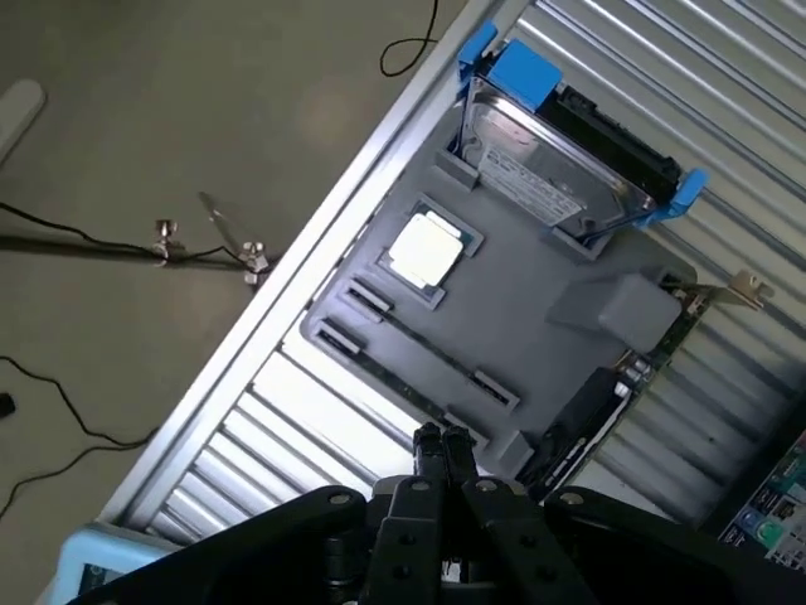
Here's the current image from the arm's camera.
> To approach the silver hard drive, should a gripper at the image's centre head left or right in the picture?
Right
> Someone faces the lens and wants the silver hard drive. Starting from the ram, which way should they reach, their right or left?
Left
> If the screen darkens row by row starting at the bottom, which of the ram or the silver hard drive goes dark first?
The ram
